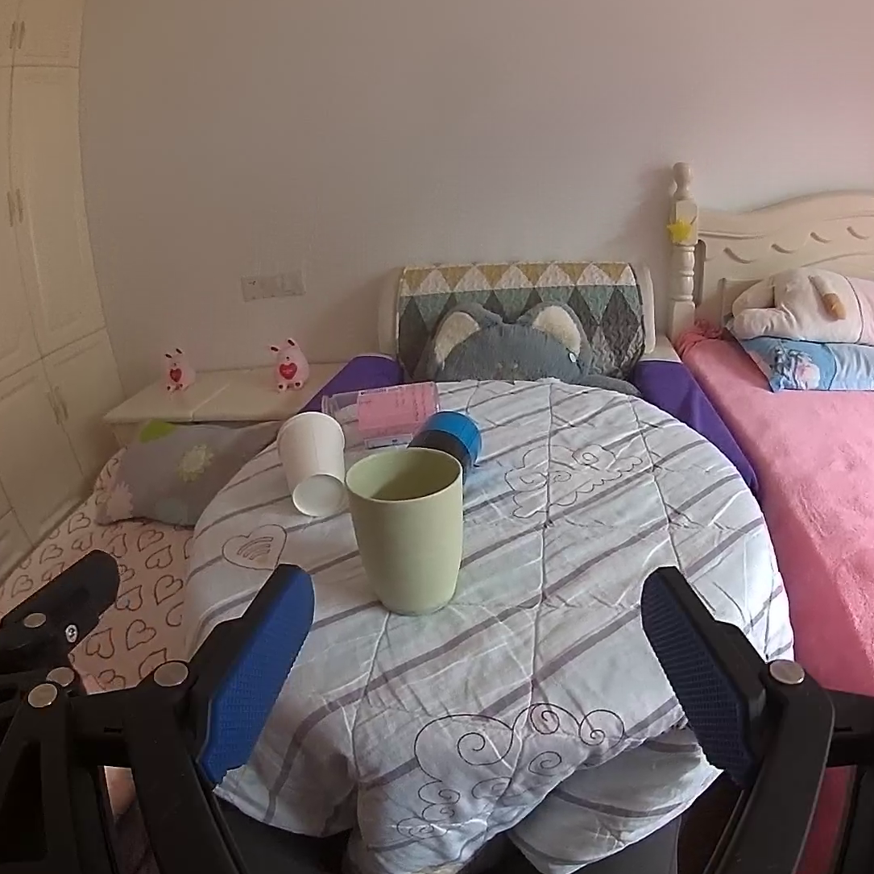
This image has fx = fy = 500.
If the image were mirrored left-to-right, which side would the white paper cup at (312, 438) be on relative to the plush toy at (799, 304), right or left? Answer in JSON. -> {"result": "right"}
Using a depth slice that isolates whichever of the plush toy and the pale green cup at (383, 503) is nearer, would the slice exclude the pale green cup at (383, 503)? Answer in JSON. -> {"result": "no"}
Which side of the white paper cup at (312, 438) would I tap, left or right as seen in the image, to move it farther from the plush toy? Answer in JSON. -> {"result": "right"}
Someone says the plush toy is farther from the camera than the pale green cup at (383, 503). Are they right? Answer in JSON. -> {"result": "yes"}
